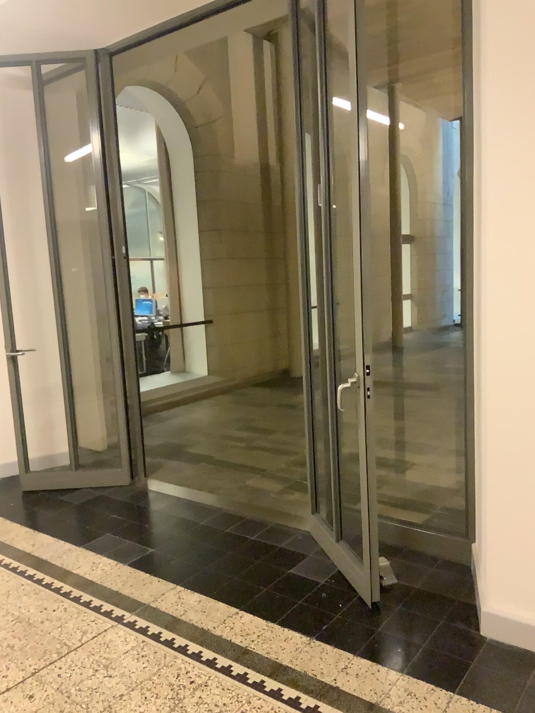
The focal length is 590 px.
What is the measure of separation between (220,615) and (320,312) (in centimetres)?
157

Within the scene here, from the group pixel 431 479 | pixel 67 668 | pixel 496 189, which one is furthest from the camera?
pixel 431 479

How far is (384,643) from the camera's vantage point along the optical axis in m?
2.42

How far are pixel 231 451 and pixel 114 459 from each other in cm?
97

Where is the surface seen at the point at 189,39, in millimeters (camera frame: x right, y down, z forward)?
(-510, -2055, 3945)

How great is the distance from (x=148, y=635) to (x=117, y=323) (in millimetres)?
2309

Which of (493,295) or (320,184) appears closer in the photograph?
(493,295)

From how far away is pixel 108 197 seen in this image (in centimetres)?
418

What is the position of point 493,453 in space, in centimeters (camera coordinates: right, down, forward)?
(90, 42, 235)

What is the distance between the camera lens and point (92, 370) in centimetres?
445

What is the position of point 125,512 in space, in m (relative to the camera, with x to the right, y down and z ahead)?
(-0.92, 1.07, 3.88)

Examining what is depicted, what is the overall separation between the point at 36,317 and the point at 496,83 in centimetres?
374

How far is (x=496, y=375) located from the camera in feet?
7.62

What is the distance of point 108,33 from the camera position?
159 inches

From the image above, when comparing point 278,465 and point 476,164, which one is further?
point 278,465

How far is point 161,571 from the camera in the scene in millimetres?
3100

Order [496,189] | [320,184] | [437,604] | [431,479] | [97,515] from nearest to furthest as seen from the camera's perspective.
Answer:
[496,189]
[437,604]
[320,184]
[97,515]
[431,479]

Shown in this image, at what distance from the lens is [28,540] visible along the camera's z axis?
3.55 metres

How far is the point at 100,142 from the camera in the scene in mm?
4105

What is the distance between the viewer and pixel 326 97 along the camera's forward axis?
2.88m

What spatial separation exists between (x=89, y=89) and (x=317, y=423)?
2.77 metres

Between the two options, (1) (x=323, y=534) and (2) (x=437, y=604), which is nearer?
(2) (x=437, y=604)

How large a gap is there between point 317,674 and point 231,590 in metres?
0.71
